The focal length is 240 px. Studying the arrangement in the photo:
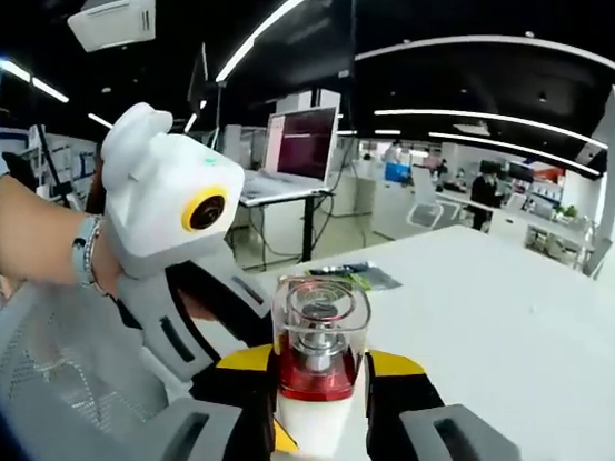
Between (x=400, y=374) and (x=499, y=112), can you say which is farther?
(x=499, y=112)

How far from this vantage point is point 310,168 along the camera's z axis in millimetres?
680

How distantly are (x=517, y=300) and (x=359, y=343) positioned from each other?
19.98 inches

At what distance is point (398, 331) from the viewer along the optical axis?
291mm

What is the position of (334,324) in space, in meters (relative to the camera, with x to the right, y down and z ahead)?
(0.011, 0.038, 0.089)

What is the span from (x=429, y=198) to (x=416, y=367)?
8.058 feet

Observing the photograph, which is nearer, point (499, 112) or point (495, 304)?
point (495, 304)

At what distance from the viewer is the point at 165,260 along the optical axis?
10.9 centimetres

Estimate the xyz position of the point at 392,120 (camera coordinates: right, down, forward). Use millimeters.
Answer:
(1789, -2417, 4475)

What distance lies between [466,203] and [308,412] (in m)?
2.56

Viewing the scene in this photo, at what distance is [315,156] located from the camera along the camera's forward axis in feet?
2.17

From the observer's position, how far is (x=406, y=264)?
1.665ft

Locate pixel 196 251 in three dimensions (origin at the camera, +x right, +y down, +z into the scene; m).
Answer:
(-0.068, 0.012, 0.131)

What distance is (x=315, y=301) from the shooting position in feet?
0.32

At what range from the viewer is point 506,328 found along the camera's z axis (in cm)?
26.6

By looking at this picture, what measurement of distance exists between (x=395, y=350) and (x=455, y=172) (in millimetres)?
4732

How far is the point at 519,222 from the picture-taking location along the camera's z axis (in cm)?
152.7

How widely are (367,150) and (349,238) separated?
8.139 ft

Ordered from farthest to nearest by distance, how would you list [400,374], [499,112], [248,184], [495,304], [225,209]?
[499,112], [248,184], [495,304], [225,209], [400,374]

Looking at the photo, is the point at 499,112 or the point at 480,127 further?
the point at 480,127

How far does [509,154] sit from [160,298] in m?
5.10

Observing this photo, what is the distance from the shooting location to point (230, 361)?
0.08 m

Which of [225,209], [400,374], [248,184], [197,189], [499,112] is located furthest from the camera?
[499,112]
